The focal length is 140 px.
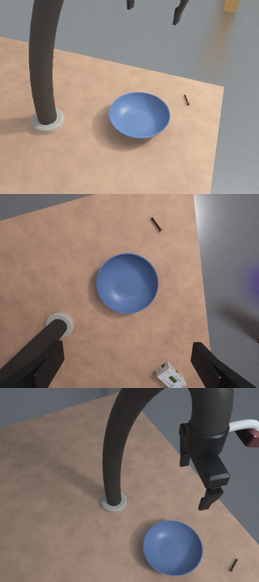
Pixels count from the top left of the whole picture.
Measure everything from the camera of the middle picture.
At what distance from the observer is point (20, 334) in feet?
1.64

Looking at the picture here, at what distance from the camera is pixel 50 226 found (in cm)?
40.7

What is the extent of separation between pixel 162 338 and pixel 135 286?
0.21m

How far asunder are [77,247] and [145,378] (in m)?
0.52

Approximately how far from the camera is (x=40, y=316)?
1.579 ft

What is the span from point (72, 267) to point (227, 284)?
4.392 feet

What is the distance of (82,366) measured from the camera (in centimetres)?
53.4

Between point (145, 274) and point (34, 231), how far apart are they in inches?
13.48

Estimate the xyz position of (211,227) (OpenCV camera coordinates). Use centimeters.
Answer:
(65.3, -51.4, 115.7)

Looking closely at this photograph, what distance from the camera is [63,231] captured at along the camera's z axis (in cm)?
41.0

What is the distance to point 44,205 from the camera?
3.696 feet

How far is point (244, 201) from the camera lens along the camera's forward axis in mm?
1107

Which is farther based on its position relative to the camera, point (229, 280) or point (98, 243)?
point (229, 280)

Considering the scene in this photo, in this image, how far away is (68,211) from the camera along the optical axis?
1.301ft

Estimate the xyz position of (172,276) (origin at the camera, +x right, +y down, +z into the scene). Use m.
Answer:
(0.132, -0.045, 0.441)

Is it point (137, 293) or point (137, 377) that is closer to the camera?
point (137, 293)

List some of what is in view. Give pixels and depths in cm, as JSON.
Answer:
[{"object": "bowl", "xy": [127, 283], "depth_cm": 44.4}, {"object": "bolt", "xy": [156, 224], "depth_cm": 39.7}, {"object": "box", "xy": [170, 376], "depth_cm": 50.0}]

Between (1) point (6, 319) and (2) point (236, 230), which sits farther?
(2) point (236, 230)
